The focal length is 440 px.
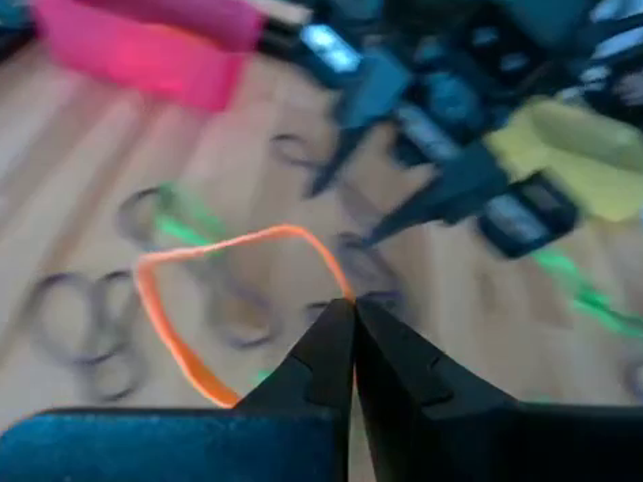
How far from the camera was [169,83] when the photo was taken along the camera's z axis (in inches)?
16.19

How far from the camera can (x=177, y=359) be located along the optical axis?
0.853ft

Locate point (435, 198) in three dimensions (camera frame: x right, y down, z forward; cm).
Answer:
(5.5, -2.0, 21.2)

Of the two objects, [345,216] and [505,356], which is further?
[345,216]

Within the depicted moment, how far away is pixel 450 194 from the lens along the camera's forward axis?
0.702ft

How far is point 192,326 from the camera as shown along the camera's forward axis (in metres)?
0.276

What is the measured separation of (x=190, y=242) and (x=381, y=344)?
0.861 ft

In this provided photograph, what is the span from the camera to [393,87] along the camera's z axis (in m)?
0.216

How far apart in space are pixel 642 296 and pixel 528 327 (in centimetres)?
17.4

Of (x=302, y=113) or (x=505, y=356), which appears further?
(x=302, y=113)

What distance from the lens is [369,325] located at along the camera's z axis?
0.287 ft

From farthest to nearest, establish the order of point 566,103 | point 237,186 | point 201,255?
point 566,103
point 237,186
point 201,255

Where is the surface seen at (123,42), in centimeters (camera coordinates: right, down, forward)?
(-17.9, -17.9, 39.2)

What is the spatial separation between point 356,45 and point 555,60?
0.096m

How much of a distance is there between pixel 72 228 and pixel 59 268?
0.033 m

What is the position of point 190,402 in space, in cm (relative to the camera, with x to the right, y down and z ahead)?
(-7.4, 9.1, 24.6)

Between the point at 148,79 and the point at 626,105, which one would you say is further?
the point at 626,105

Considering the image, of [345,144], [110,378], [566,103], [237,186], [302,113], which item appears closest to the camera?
[345,144]

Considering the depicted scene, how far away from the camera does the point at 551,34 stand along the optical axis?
188mm

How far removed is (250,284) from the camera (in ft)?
1.021

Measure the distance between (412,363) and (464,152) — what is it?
17.0 centimetres

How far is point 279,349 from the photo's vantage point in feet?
0.936

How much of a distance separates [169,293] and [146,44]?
244mm
